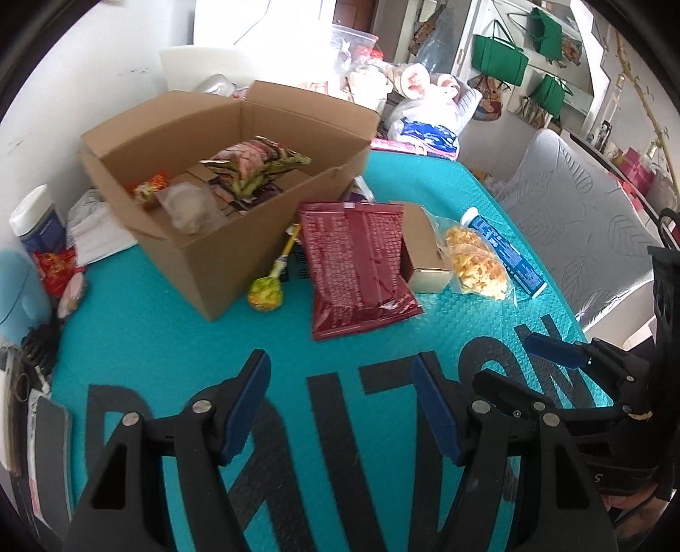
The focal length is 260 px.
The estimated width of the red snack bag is 7.7cm.
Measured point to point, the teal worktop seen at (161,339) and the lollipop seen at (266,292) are 10.0cm apart.
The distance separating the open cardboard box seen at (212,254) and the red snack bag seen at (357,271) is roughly 11.1cm.
